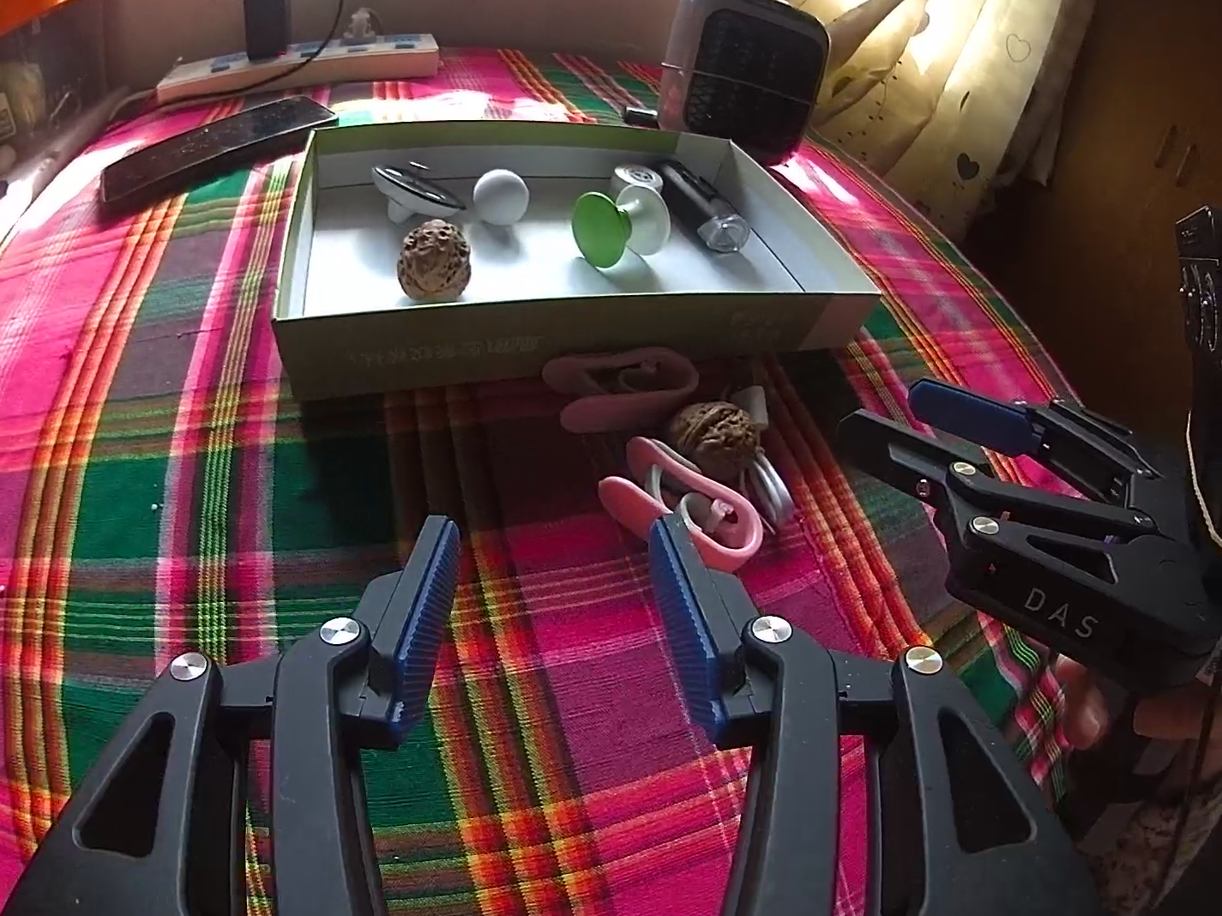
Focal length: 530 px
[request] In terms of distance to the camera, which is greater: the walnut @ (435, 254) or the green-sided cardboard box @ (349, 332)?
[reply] the walnut
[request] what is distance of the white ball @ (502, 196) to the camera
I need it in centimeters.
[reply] 22.6 cm
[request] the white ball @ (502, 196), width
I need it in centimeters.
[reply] 2.5 cm
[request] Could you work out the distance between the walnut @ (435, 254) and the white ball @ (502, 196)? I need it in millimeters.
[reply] 66 mm
